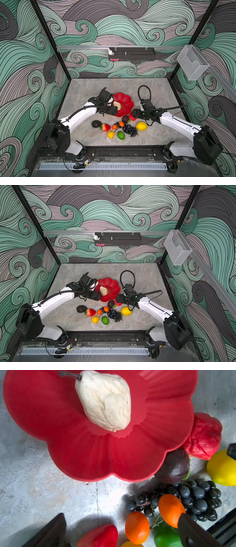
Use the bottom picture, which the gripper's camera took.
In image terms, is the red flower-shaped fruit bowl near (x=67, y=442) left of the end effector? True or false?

true

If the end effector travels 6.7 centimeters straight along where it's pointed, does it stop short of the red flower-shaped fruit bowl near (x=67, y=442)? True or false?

true

